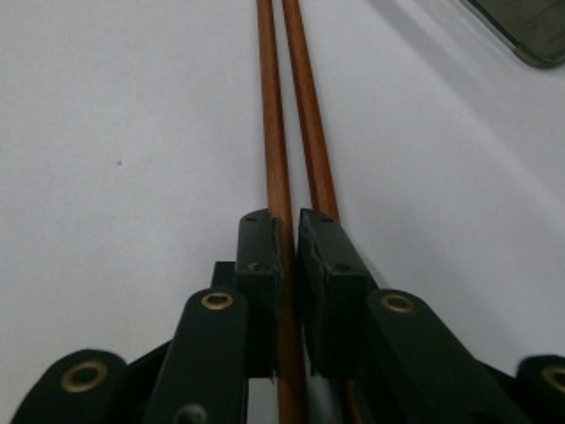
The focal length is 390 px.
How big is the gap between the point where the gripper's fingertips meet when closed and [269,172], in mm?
19

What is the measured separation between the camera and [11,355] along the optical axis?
95 mm

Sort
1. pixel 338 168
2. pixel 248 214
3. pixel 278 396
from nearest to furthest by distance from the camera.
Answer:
pixel 278 396 → pixel 248 214 → pixel 338 168

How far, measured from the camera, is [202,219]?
0.112m

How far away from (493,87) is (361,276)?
108 millimetres

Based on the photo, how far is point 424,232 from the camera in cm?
11.9

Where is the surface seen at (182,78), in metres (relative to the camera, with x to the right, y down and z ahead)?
(-0.034, -0.046, 0.128)

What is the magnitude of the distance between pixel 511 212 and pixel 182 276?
0.338 feet

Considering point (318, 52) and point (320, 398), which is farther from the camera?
point (318, 52)

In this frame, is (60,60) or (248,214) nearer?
(248,214)

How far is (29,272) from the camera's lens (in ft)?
0.337

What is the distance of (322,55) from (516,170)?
7.5 centimetres

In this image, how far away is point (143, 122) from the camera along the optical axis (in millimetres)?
121

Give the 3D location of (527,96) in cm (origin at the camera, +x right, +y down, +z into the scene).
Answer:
(8.5, -4.0, 14.2)

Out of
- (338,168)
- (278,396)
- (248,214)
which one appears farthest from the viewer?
(338,168)

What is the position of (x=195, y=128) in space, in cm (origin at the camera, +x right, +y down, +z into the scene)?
(-2.8, -2.7, 12.2)

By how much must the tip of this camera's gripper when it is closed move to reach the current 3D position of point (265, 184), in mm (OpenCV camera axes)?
(-3, -15, 0)

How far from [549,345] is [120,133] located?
141 millimetres

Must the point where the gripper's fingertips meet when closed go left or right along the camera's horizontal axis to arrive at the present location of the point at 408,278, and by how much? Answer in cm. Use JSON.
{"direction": "right", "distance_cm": 3.8}

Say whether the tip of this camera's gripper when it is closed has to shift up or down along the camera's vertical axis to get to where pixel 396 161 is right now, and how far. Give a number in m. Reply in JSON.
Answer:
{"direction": "up", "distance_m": 0.023}

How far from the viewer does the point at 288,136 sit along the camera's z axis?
127 mm

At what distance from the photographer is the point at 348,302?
0.234 ft

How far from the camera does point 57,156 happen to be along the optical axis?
11.5 centimetres

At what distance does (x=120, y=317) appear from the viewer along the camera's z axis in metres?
0.101

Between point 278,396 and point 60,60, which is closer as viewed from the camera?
point 278,396

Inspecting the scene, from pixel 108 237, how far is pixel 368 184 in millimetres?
80

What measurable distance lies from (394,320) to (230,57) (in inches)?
4.16
